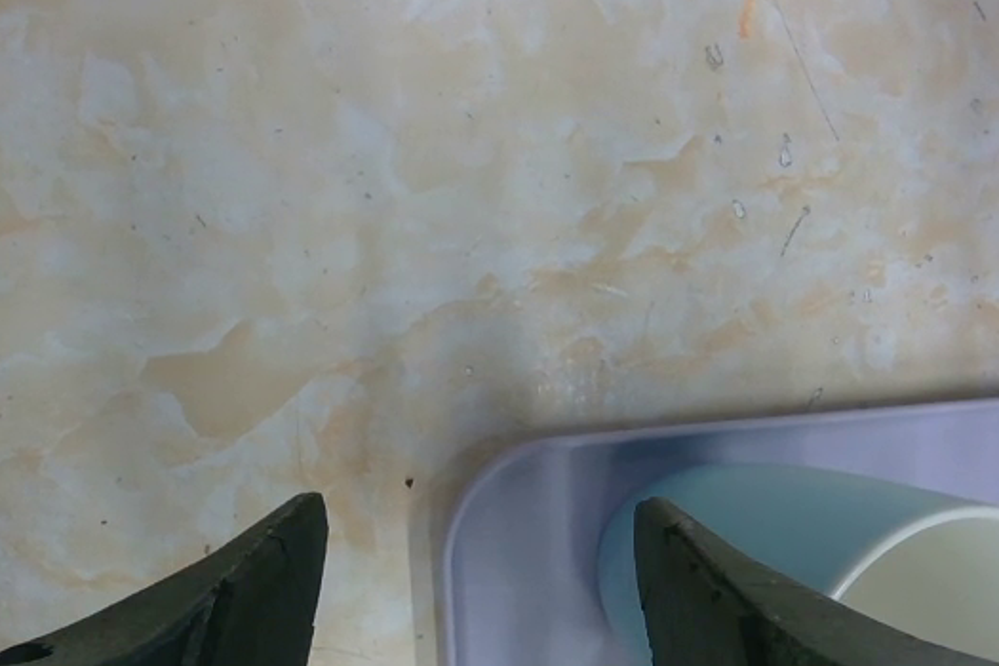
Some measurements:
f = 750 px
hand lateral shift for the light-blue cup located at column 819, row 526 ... Right: 0.069 m.
